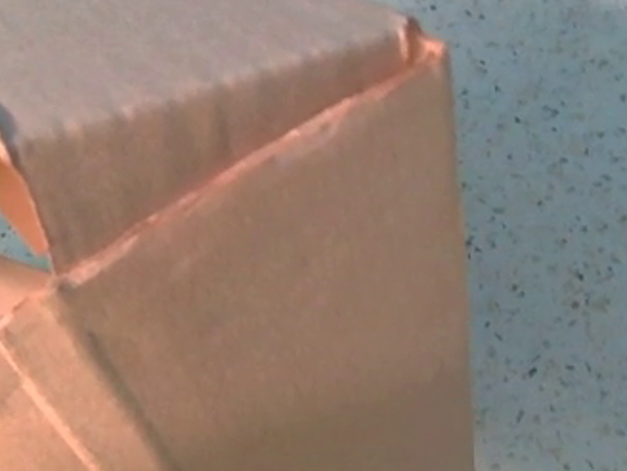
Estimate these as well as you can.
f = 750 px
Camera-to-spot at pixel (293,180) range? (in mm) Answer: That's 67 mm.
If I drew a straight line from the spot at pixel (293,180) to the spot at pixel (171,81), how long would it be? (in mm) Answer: My estimate is 14 mm.
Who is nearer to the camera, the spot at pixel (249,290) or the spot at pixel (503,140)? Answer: the spot at pixel (249,290)
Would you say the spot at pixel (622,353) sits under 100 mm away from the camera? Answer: No
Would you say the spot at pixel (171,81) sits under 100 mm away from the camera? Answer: Yes
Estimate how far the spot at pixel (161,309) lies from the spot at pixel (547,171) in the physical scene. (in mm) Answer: Best guess: 219 mm.
